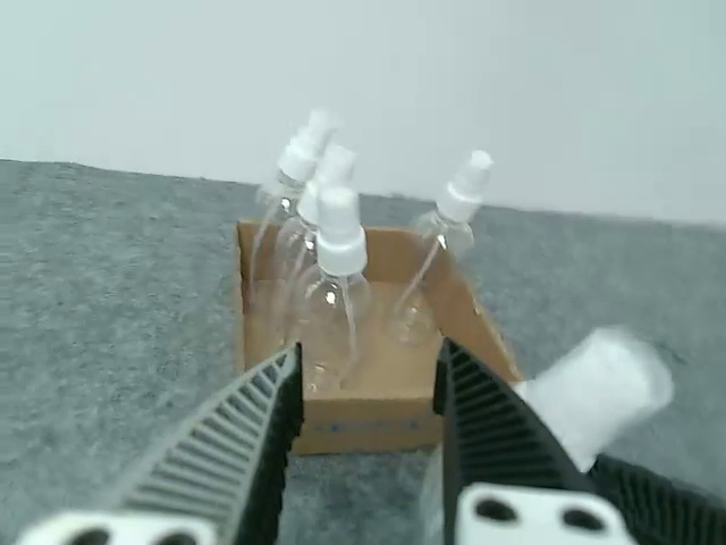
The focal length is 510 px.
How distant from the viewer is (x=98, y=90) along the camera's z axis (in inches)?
17.36

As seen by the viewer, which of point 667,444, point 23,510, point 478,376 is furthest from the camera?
point 667,444

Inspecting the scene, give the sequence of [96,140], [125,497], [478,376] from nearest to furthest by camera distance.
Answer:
[125,497] < [478,376] < [96,140]

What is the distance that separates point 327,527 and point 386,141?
366 millimetres

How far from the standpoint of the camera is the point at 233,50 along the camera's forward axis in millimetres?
436

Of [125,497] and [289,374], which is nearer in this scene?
[125,497]

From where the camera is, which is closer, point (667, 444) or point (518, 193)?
point (667, 444)

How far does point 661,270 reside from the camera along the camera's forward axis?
0.539 meters

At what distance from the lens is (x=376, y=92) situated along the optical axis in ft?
1.563

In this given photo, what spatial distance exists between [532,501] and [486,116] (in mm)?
489

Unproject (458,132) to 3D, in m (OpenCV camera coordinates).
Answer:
(0.098, -0.144, 0.517)

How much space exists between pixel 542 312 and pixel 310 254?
0.238m

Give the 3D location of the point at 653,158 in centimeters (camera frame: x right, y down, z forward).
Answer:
(33.2, -13.3, 58.2)

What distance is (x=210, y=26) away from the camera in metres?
0.422

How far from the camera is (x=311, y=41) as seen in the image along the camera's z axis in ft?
1.444

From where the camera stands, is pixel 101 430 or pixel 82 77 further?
pixel 82 77

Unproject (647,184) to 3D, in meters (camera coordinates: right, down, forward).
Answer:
(0.338, -0.108, 0.609)

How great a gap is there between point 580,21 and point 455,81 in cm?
12.0

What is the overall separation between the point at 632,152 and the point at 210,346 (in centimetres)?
49.8

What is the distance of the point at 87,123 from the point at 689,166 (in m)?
0.643

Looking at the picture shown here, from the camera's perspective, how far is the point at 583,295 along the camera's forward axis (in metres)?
0.471

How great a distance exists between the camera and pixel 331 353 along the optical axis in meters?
0.332

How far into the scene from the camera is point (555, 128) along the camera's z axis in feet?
1.753
